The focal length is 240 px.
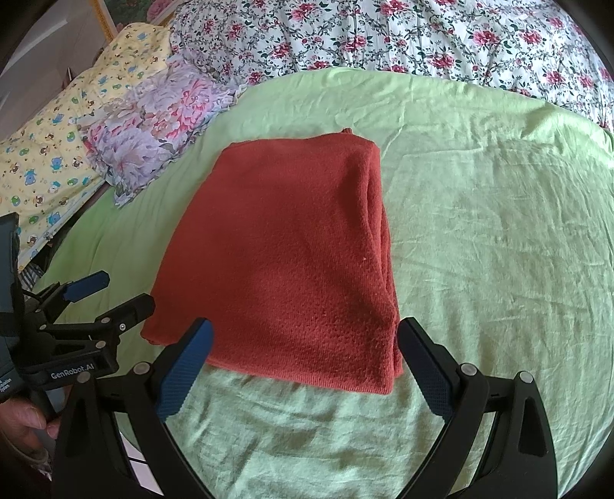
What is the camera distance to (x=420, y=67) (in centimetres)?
30.7

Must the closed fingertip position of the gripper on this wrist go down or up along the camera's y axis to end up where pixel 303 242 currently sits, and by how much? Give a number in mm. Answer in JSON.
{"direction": "up", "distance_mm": 46}

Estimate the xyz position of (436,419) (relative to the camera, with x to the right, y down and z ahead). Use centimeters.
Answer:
(9.3, 11.8, 11.9)

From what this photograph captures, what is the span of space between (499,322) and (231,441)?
23.7 cm

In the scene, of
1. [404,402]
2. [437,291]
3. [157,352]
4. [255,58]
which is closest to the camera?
[404,402]

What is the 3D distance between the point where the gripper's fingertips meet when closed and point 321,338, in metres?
0.029

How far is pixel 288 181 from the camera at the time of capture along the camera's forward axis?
23.2 centimetres

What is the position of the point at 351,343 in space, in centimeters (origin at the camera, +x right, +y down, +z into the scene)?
(2.9, 5.6, 14.0)

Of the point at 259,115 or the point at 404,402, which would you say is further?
the point at 259,115

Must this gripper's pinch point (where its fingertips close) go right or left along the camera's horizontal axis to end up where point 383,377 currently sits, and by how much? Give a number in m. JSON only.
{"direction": "right", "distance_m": 0.046}

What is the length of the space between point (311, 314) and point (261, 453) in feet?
0.395

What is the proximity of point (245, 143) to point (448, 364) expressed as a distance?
0.353 meters

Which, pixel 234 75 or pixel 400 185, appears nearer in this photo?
pixel 400 185

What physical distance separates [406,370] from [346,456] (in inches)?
3.09

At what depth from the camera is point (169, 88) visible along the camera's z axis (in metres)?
0.405

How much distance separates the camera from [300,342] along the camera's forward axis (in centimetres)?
15.1

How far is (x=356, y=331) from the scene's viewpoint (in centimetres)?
13.8

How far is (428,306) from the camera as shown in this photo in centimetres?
16.9

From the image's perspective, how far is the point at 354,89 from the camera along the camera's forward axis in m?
0.355

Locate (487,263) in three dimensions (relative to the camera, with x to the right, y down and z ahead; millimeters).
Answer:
(166, 8, 169)

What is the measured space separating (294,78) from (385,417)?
58.5cm

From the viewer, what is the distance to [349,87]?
36.1 centimetres

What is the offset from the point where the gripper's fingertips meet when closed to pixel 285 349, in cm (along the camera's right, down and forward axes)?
(-1.4, 2.7, 2.0)

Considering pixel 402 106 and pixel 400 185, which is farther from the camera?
pixel 402 106

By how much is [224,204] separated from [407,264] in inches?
7.65

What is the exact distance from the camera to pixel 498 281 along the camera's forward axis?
0.513 ft

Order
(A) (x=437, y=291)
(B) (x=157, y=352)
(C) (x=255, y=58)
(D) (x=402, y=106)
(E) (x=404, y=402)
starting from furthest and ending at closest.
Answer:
(C) (x=255, y=58) → (D) (x=402, y=106) → (B) (x=157, y=352) → (A) (x=437, y=291) → (E) (x=404, y=402)
